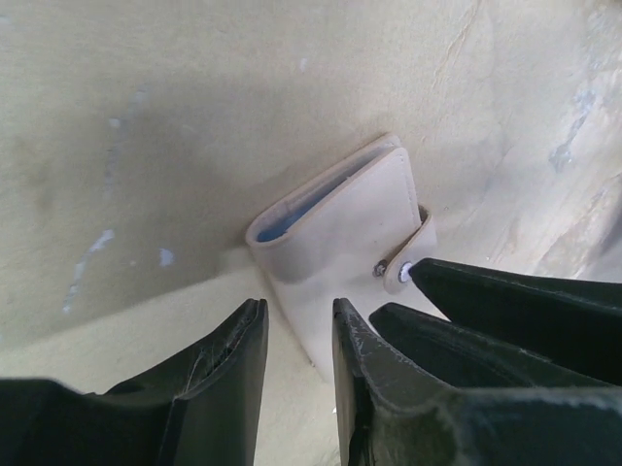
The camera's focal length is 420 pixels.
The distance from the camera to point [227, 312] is 6.8 inches.
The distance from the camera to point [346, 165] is 6.8 inches.
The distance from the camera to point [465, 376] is 4.8 inches.
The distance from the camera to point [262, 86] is 5.4 inches.
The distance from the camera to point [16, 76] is 4.0 inches.
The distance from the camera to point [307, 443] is 10.1 inches.
